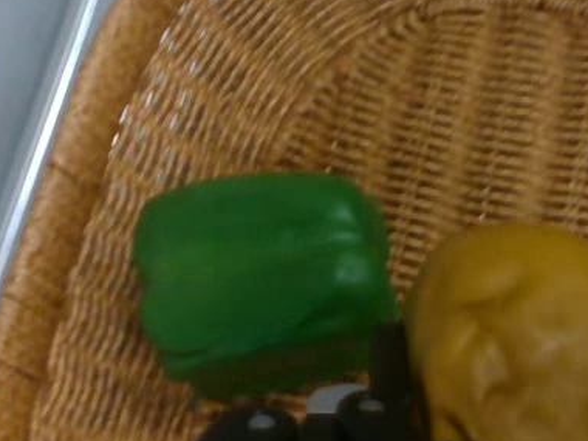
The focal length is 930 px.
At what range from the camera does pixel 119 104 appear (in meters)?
0.35

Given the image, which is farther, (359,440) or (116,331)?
(116,331)

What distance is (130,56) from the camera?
348 millimetres

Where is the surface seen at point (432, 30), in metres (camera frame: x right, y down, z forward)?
(0.056, -0.077, 0.372)

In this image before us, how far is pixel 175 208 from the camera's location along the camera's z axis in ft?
1.03

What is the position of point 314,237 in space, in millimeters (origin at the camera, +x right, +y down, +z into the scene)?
(7, 5, 296)

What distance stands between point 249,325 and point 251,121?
10.8 centimetres

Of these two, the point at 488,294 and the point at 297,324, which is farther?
the point at 297,324

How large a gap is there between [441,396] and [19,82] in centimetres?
43.7

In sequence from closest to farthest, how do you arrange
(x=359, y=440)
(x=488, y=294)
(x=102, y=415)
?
1. (x=359, y=440)
2. (x=488, y=294)
3. (x=102, y=415)

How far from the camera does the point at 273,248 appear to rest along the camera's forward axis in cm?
29.8

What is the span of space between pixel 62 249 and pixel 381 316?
4.48 inches

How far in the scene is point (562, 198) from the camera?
0.33m

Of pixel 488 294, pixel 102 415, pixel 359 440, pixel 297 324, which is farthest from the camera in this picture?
pixel 102 415

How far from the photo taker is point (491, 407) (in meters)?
0.14

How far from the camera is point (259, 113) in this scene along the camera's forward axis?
1.233 ft

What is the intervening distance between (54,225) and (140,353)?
2.20 inches

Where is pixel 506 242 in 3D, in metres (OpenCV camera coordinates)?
(0.037, 0.004, 0.161)

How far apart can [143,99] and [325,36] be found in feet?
0.26

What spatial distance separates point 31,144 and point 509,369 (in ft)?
1.39

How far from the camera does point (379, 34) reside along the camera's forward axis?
1.240 ft

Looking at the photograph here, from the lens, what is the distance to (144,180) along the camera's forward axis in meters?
0.35
